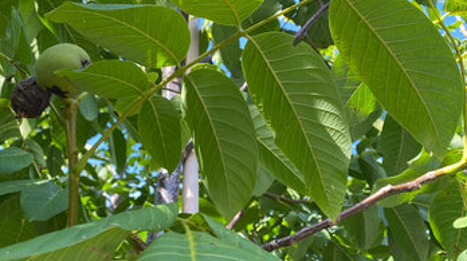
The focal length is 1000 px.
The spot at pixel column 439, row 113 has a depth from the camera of 78.2 cm.
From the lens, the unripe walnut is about 81.2 cm away.
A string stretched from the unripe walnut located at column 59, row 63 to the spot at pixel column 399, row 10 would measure 27.0 cm.
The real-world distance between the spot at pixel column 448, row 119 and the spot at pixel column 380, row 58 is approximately 7.2 cm.
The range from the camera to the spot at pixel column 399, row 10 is 75.3 cm.
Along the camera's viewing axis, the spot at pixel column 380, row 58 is 78.2 cm out.
